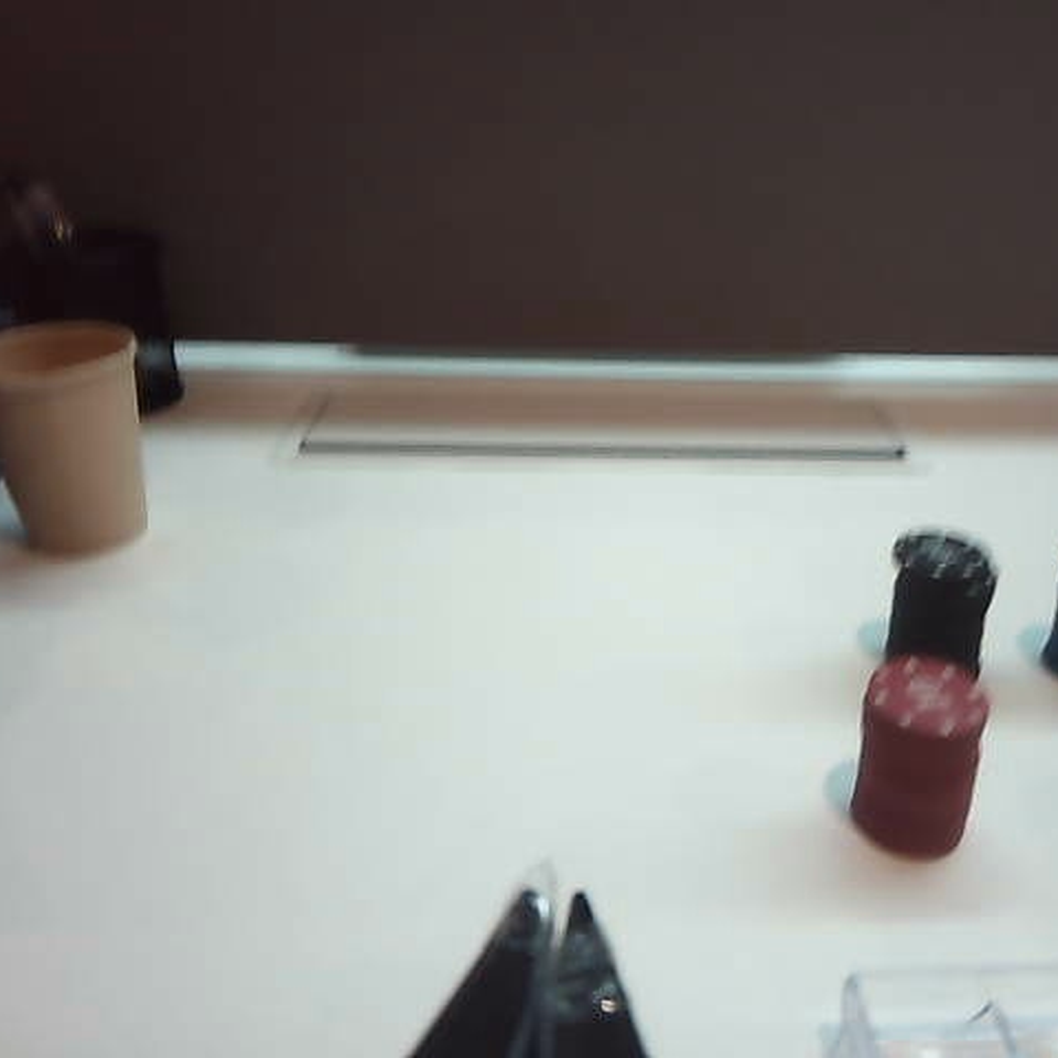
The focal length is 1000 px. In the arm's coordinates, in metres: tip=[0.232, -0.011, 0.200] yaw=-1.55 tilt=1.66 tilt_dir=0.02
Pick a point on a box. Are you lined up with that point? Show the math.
Box: at (981, 1021)
Spot straight below the gripper: below the picture
Offset right in the picture ≈ 0.102 m
Offset up in the picture ≈ 0.134 m
Picture right, in the arm's axes = (cos(yaw), sin(yaw)) = (cos(-1.55), sin(-1.55)) = (0.021, -1.000)
Picture up, in the arm's axes = (-sin(yaw), cos(yaw)) = (1.000, 0.021)
Move = offset right · picture right + offset up · picture up = 0.102 · (0.021, -1.000) + 0.134 · (1.000, 0.021) = (0.136, -0.099) m
New position = tip + move = (0.232, -0.011) + (0.136, -0.099) = (0.368, -0.110) m
Length of the move = √(0.136² + (-0.099)²) = 0.168 m
Lined up (within 0.02 m)? 0.168 ≥ 0.02, so no
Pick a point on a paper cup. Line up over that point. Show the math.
Paper cup: at (62, 433)
Spot straight below the gripper: below the picture
Offset right in the picture ≈ -0.258 m
Offset up in the picture ≈ 0.359 m
Picture right, in the arm's axes = (cos(yaw), sin(yaw)) = (cos(-1.55), sin(-1.55)) = (0.021, -1.000)
Picture up, in the arm's axes = (-sin(yaw), cos(yaw)) = (1.000, 0.021)
Move = offset right · picture right + offset up · picture up = -0.258 · (0.021, -1.000) + 0.359 · (1.000, 0.021) = (0.354, 0.266) m
New position = tip + move = (0.232, -0.011) + (0.354, 0.266) = (0.586, 0.255) m
Length of the move = √(0.354² + 0.266²) = 0.443 m
Lined up before the move (within 0.02 m)? 0.443 ≥ 0.02, so no
